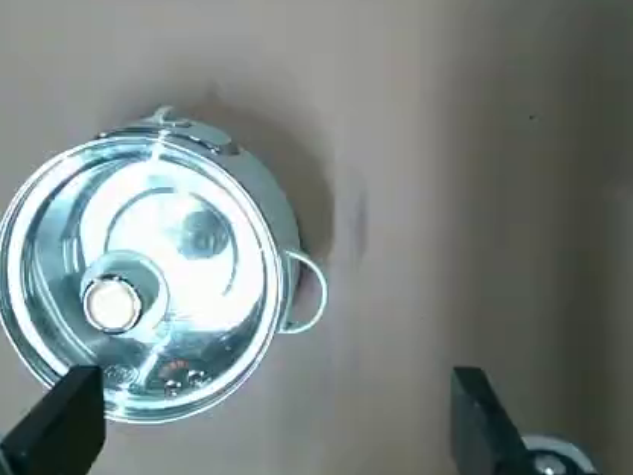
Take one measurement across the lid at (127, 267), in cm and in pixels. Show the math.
Actual size ≈ 24.4 cm
Endpoints: (10, 205), (268, 343)
Size in pixels = √((268 − 10)² + (343 − 205)²) = 293 px
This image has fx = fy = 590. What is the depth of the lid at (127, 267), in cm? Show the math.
Depth = focal length × actual size ÷ size in pixels = 590 × 24.4 ÷ 293 = 49.1 cm
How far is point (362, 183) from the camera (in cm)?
60.5
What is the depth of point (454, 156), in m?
0.597
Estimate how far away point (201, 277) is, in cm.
58.6
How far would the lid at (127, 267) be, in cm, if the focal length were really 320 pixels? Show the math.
Depth = focal length × actual size ÷ size in pixels = 320 × 24.4 ÷ 293 = 26.6 cm
